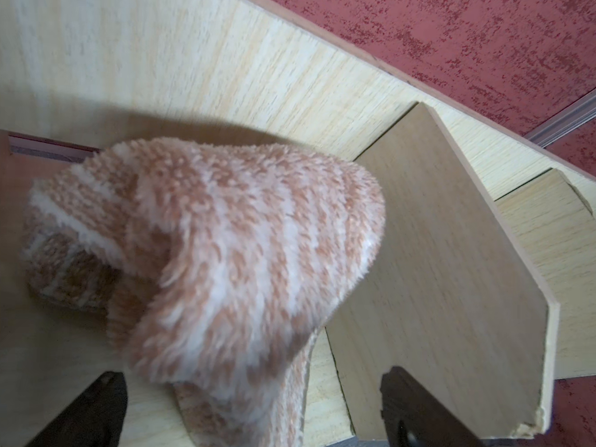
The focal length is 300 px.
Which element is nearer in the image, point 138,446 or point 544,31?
point 138,446

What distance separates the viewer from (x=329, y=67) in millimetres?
132

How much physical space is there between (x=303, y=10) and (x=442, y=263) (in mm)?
335

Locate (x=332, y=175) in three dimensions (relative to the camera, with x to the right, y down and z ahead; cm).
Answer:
(1.2, -1.7, 11.5)

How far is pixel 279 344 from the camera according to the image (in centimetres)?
9.0

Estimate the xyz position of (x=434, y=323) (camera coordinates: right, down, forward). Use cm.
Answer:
(6.0, 4.2, 14.7)

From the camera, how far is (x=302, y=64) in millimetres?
127

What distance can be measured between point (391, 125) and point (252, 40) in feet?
0.310

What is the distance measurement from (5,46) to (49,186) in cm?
5.1

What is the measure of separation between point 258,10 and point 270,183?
6.0 centimetres

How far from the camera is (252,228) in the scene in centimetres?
8.3

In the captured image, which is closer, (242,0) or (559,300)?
(242,0)

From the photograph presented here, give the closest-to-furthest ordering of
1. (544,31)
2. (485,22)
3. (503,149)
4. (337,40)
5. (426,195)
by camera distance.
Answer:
(337,40) < (426,195) < (503,149) < (485,22) < (544,31)

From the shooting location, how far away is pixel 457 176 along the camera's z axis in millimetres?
147

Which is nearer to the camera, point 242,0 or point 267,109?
point 242,0

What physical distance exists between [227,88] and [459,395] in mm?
155

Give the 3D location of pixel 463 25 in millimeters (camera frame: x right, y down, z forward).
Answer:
(222, -254, 442)

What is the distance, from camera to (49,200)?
0.079 metres

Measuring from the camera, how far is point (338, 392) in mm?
179

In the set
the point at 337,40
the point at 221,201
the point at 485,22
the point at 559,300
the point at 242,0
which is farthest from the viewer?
the point at 485,22

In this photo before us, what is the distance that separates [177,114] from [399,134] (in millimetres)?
116

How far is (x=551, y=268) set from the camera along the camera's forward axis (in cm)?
27.5

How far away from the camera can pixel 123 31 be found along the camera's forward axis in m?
0.094
